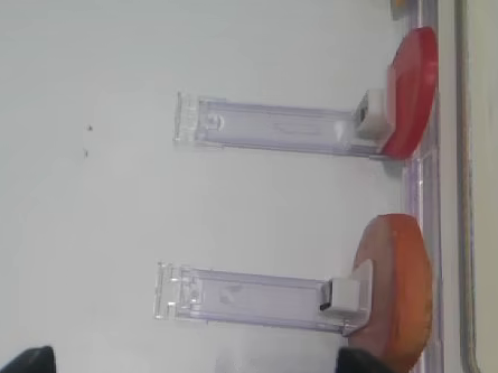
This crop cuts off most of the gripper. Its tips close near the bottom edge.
Question: Left or right: where is the tomato slice near (409, 92) relative to the jaws?
Answer: Right.

